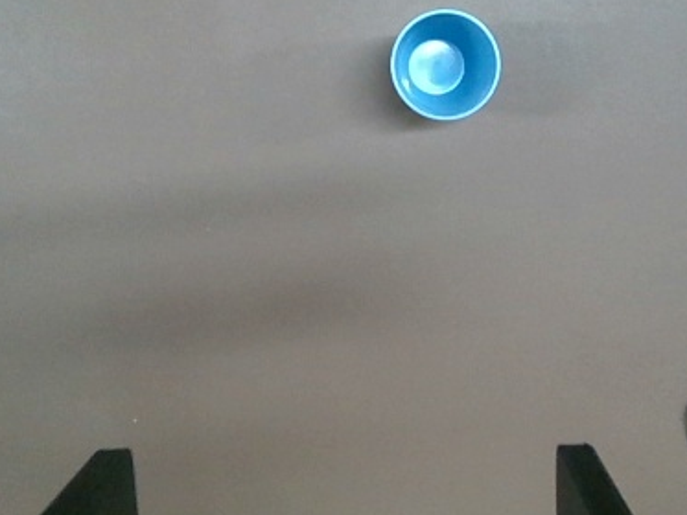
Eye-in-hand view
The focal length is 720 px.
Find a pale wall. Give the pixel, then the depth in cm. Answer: no pale wall visible
I want to know how far the cup is from the camera. [cm] Digits only. Answer: 58.5
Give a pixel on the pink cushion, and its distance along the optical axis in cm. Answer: no pink cushion in this image
How far does pixel <511, 83> lie from the point of view of this shot (cm)? Digits only. Answer: 59.8
